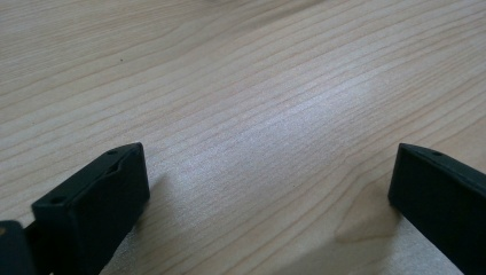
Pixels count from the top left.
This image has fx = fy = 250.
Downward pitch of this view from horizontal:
64 degrees
